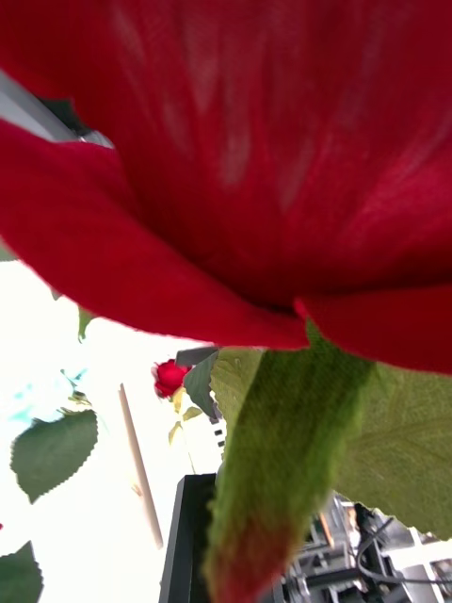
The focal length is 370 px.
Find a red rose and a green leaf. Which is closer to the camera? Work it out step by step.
Red rose: pixel (169, 378), depth ≈ 72.2 cm
Green leaf: pixel (42, 457), depth ≈ 39.0 cm
Depths: 39.0 < 72.2
Closer to the camera: green leaf
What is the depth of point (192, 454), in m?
0.793
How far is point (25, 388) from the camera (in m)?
0.438
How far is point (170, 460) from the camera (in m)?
0.690
